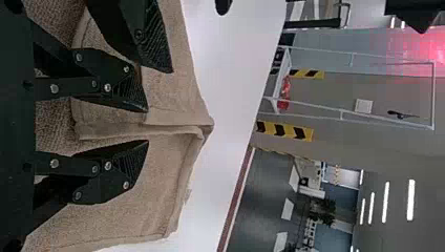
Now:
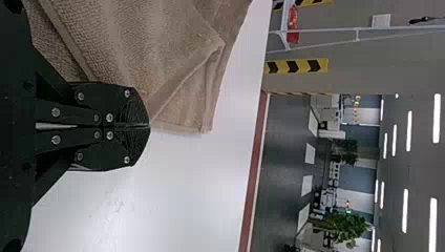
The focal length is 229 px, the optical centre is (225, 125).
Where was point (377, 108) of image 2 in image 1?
[357, 172]
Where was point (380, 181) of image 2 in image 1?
[355, 248]
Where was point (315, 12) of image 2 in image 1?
[306, 85]
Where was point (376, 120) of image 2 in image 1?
[355, 183]
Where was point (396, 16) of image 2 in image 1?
[377, 103]
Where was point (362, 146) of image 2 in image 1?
[340, 207]
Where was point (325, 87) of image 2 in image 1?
[309, 154]
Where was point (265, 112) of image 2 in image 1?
[247, 166]
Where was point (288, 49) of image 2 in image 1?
[277, 114]
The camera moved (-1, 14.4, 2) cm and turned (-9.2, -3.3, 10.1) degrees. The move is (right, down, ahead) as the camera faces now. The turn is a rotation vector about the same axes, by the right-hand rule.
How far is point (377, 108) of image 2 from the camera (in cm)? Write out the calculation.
Same point in image 1: (357, 172)
Lens distortion: small
Corrected for the turn = (357, 172) rotated by (9.2, 3.3, -10.1) degrees = (377, 110)
Disparity in y = 110 - 108 = 2 px, too small to triangulate
Depth ≈ 1253.4 cm
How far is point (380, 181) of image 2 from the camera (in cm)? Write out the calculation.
Same point in image 1: (355, 248)
Lens distortion: small
Corrected for the turn = (355, 248) rotated by (9.2, 3.3, -10.1) degrees = (380, 183)
Disparity in y = 183 - 181 = 2 px, too small to triangulate
Depth ≈ 1121.7 cm
